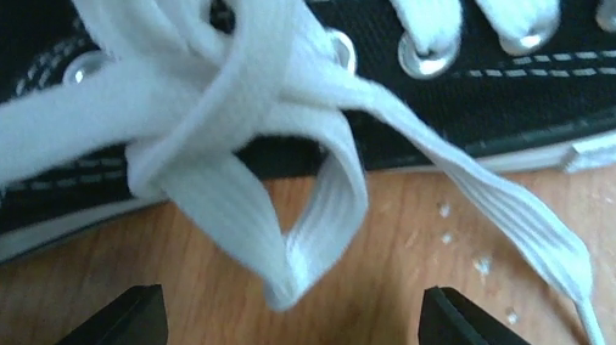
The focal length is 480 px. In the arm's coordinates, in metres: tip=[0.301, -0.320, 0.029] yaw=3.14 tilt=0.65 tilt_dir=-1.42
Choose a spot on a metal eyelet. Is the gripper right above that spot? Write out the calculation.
Metal eyelet: at (420, 64)
Spot straight below the gripper: (301, 306)
Offset right in the image: about 0.023 m
Offset up in the image: about 0.041 m
Image right, in the arm's axes = (cos(yaw), sin(yaw)) = (cos(3.14), sin(3.14)) = (-1.000, 0.002)
Image up, in the arm's axes = (-sin(yaw), cos(yaw)) = (-0.002, -1.000)
Move = offset right * image right + offset up * image up = 0.023 * (-1.000, 0.002) + 0.041 * (-0.002, -1.000) = (-0.023, -0.041) m
New position = tip + move = (0.301, -0.320) + (-0.023, -0.041) = (0.278, -0.361) m
Distance to move = sqrt((-0.023)^2 + (-0.041)^2) = 0.047 m
Lined up (within 0.02 m)? 0.047 >= 0.02, so no
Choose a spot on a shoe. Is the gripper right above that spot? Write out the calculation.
Shoe: at (436, 43)
Spot straight below the gripper: (301, 306)
Offset right in the image: about 0.025 m
Offset up in the image: about 0.043 m
Image right, in the arm's axes = (cos(yaw), sin(yaw)) = (cos(3.14), sin(3.14)) = (-1.000, 0.002)
Image up, in the arm's axes = (-sin(yaw), cos(yaw)) = (-0.002, -1.000)
Move = offset right * image right + offset up * image up = 0.025 * (-1.000, 0.002) + 0.043 * (-0.002, -1.000) = (-0.025, -0.043) m
New position = tip + move = (0.301, -0.320) + (-0.025, -0.043) = (0.276, -0.363) m
Distance to move = sqrt((-0.025)^2 + (-0.043)^2) = 0.050 m
Lined up (within 0.02 m)? 0.050 >= 0.02, so no
